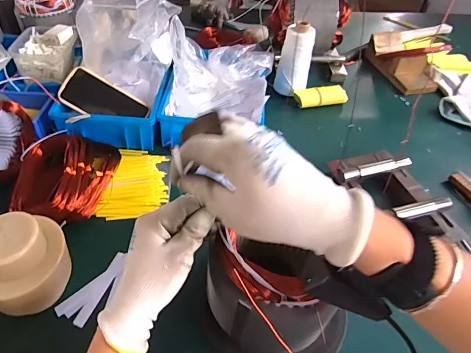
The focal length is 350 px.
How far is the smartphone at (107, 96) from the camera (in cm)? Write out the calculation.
Opposite edges: (70, 73), (145, 117)
Physical span across the view ≈ 17.2 cm
Span in pixels = √((145 − 70)² + (117 − 73)²) = 87 px
Distance from the camera = focal length × physical span / span in pixels = 350 × 17.2 / 87 = 69.2 cm
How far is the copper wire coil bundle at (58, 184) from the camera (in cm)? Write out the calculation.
Opposite edges: (21, 160), (108, 186)
Physical span across the view ≈ 15.9 cm
Span in pixels = √((108 − 21)² + (186 − 160)²) = 91 px
Distance from the camera = focal length × physical span / span in pixels = 350 × 15.9 / 91 = 61.2 cm
